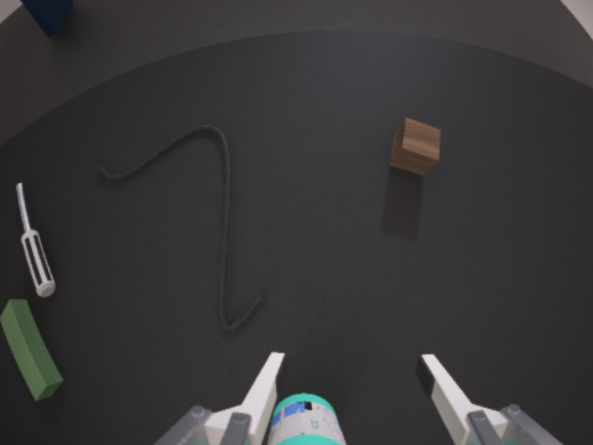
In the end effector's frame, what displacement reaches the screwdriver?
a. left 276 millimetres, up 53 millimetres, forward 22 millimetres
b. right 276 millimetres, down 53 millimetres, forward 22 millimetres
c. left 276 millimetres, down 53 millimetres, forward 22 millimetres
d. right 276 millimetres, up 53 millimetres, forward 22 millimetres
a
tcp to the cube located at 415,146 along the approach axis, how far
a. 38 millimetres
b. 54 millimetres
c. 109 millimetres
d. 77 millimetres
d
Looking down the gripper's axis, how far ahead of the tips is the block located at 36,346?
5 millimetres
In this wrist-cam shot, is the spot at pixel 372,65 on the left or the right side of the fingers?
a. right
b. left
a
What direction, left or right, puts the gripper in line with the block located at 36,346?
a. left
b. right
a
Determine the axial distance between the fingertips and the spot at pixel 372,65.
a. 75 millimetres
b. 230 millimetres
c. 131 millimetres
c
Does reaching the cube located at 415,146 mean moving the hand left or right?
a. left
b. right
b
